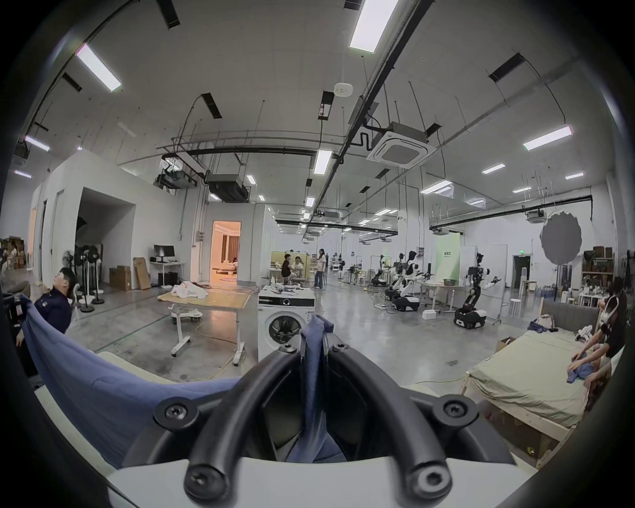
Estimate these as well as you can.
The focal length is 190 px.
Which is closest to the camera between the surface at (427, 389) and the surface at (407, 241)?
surface at (427, 389)
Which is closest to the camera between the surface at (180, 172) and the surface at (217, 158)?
surface at (180, 172)
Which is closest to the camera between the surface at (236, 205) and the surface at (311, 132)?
surface at (311, 132)
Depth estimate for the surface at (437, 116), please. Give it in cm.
359
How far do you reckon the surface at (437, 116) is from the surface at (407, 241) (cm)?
450
